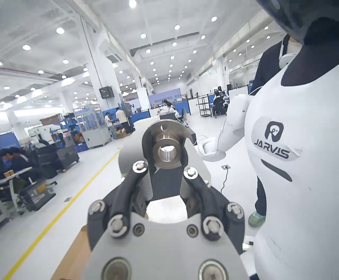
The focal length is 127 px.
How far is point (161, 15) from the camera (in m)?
4.527
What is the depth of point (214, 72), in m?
7.529
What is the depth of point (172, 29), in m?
5.393
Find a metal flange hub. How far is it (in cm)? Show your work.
Location: (165, 151)
Endpoints: (163, 119), (177, 167)
Size in pixels = √((177 − 163)² + (167 − 119)²) = 50 px
Actual size ≈ 5.2 cm
Distance = focal length × actual size ÷ size in pixels = 127 × 5.2 ÷ 50 = 13.2 cm
